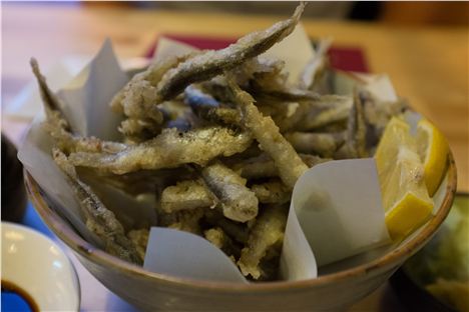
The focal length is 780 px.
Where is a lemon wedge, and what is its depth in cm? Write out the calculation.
Position in the image: (402, 180)
Edges: (394, 117), (408, 234)
Apparent size = sqrt((408 - 394)^2 + (234 - 117)^2) = 118 px
Actual size: about 5.2 cm
Depth = focal length * actual size / apparent size = 780 * 5.2 / 118 = 34.4 cm
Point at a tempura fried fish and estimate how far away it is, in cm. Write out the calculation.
Position in the image: (168, 150)
Edges: (74, 164), (251, 138)
Apparent size = sqrt((251 - 74)^2 + (164 - 138)^2) = 179 px
Actual size: about 7.7 cm
Depth = focal length * actual size / apparent size = 780 * 7.7 / 179 = 33.6 cm
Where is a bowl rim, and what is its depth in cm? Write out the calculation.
Position in the image: (228, 286)
Edges: (48, 226), (418, 247)
Apparent size = sqrt((418 - 48)^2 + (247 - 226)^2) = 371 px
Actual size: about 14.5 cm
Depth = focal length * actual size / apparent size = 780 * 14.5 / 371 = 30.5 cm
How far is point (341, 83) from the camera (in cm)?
45.4
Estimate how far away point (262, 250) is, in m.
0.320
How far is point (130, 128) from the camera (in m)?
0.354
